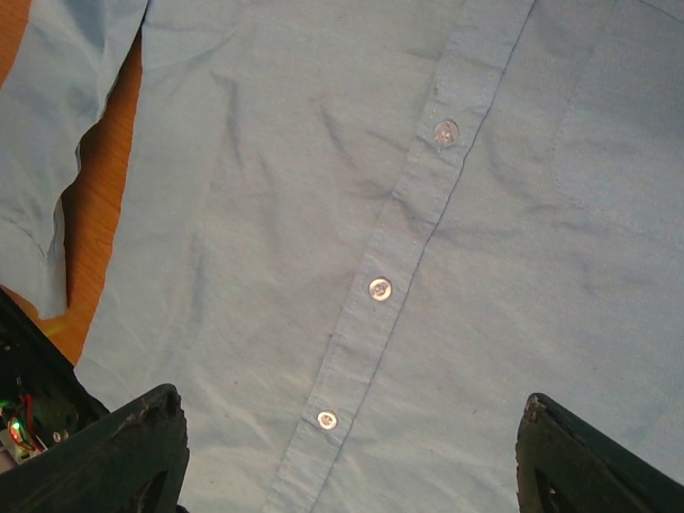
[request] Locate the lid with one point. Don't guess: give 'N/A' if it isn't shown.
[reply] N/A
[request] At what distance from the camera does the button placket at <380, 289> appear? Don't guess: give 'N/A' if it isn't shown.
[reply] The camera's distance to the button placket at <380, 289> comes out to 9.2 inches.
